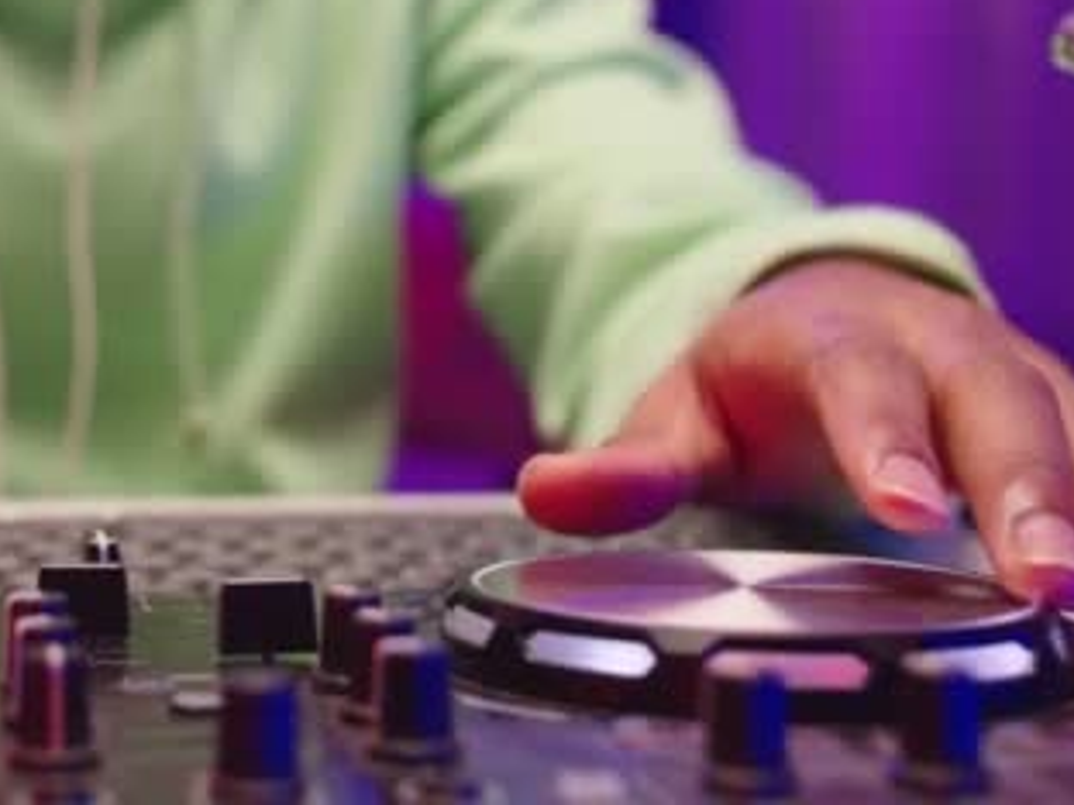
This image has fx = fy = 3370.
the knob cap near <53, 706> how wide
approximately 0.5 inches

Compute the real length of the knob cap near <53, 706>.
approximately 0.9 inches

